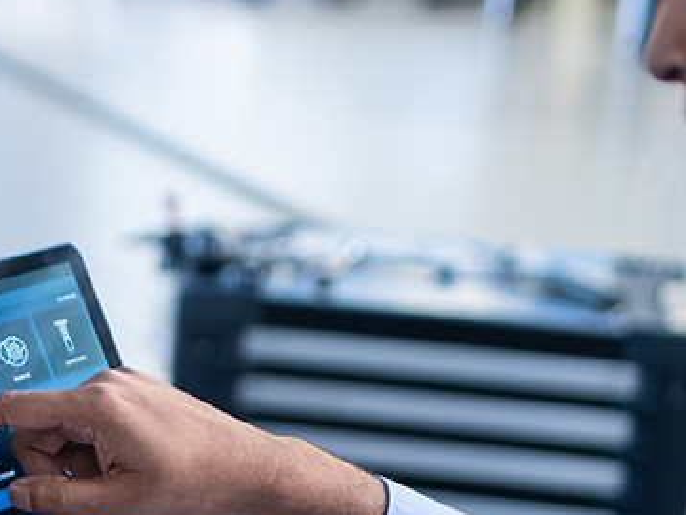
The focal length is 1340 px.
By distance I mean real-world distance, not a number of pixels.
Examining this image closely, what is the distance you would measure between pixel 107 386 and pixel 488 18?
13.4 m

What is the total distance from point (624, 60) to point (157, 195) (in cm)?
661

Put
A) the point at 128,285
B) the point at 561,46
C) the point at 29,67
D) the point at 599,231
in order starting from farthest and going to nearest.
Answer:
the point at 561,46
the point at 29,67
the point at 599,231
the point at 128,285

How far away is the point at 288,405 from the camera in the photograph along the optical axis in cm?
211

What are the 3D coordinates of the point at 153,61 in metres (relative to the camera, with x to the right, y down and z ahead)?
(-1.37, -1.41, 9.76)

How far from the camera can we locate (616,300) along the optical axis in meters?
2.17

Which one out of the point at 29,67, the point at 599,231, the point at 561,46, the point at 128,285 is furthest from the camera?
the point at 561,46

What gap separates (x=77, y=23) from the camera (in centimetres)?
1172

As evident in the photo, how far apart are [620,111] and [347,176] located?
3.07 metres

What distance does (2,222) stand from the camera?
5561 mm

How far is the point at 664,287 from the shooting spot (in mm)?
2279

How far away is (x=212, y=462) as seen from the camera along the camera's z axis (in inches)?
38.3

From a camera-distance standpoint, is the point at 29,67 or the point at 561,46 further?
the point at 561,46

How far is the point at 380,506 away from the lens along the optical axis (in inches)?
42.7

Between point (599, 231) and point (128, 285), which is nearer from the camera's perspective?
point (128, 285)

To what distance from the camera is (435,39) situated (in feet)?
39.3

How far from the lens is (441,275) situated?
2.24 meters

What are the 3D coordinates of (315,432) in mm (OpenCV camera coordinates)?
(-44, 278, 2125)

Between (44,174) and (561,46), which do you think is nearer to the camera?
(44,174)

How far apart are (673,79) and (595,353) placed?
1.27 meters

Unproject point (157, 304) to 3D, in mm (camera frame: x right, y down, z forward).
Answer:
(-643, 162, 4640)

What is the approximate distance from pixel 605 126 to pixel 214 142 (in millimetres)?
2643

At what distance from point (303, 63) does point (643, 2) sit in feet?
12.9
